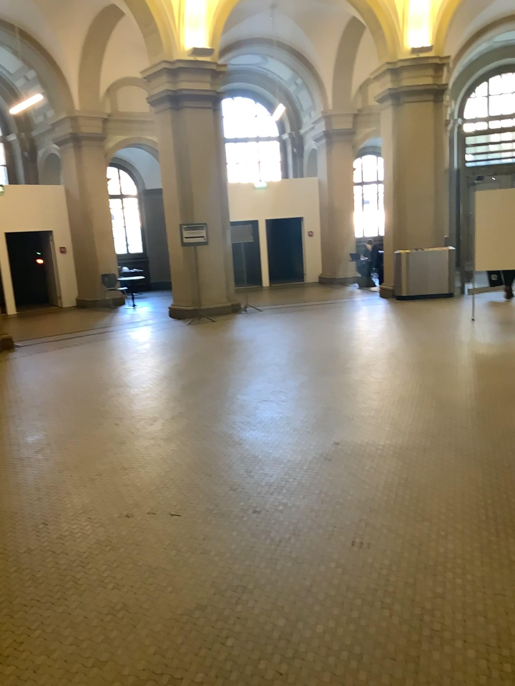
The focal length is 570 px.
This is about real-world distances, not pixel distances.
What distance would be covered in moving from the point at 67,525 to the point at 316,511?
4.51ft

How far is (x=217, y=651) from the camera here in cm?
214

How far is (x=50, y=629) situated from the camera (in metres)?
2.30

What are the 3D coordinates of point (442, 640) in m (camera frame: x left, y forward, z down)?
(-0.69, 2.11, 1.13)

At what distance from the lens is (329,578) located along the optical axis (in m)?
2.52

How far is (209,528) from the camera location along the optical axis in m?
3.02

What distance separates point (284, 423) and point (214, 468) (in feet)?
3.15

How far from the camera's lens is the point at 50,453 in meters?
4.22

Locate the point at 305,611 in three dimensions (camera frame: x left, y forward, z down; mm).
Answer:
(-202, 2324, 1126)

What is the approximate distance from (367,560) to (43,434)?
9.87 feet

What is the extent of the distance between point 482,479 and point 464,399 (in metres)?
1.53

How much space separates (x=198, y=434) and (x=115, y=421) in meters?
0.86

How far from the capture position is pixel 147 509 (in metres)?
3.26

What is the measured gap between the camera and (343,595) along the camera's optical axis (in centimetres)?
241

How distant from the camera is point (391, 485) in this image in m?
3.39

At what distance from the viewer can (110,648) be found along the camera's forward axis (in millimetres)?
2172

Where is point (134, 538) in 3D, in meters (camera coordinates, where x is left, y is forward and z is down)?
(0.63, 2.94, 1.05)
